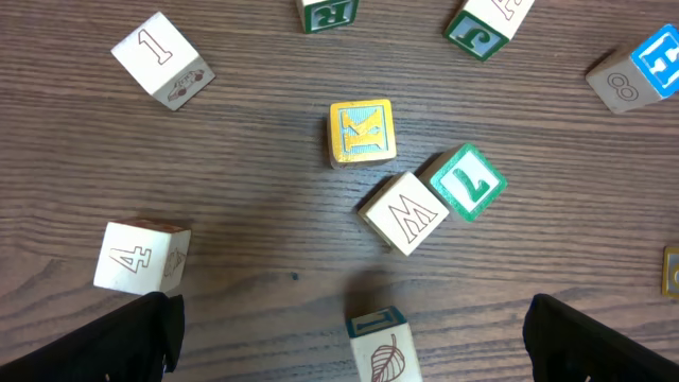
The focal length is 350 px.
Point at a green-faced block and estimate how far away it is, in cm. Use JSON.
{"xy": [463, 179], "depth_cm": 17.0}
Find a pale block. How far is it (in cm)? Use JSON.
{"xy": [144, 247], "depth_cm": 15.8}
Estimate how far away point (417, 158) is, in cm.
20.0
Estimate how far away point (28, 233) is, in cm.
18.3
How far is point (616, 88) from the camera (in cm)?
19.4
